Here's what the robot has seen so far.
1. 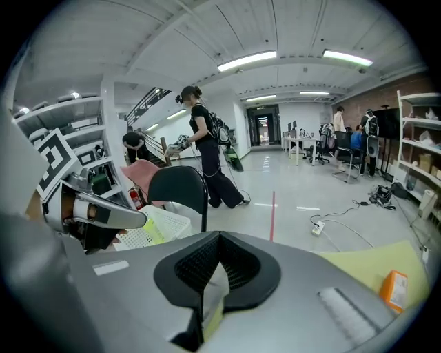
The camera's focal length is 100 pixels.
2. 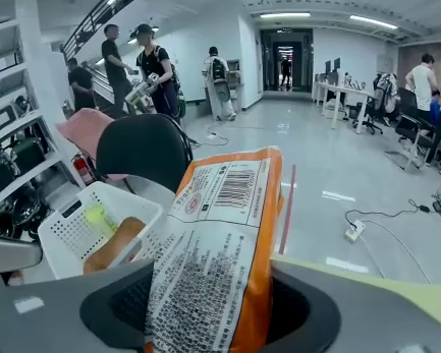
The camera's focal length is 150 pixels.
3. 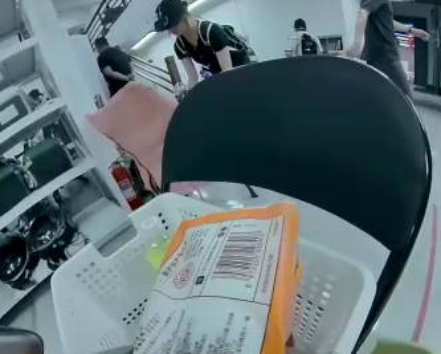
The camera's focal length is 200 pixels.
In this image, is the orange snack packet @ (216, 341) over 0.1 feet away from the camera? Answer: yes
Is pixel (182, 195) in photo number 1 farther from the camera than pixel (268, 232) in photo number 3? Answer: yes
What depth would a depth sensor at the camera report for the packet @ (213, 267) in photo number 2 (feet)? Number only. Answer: 0.2
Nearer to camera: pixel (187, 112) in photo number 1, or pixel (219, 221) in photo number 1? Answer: pixel (219, 221) in photo number 1
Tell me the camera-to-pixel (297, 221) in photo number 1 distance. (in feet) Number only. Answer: 3.0
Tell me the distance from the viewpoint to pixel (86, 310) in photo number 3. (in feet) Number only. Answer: 0.8
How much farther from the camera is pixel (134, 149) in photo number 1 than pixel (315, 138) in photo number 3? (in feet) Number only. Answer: 6.8
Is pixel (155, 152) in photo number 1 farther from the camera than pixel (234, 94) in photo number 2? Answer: yes
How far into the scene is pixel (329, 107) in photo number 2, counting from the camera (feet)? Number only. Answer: 9.5
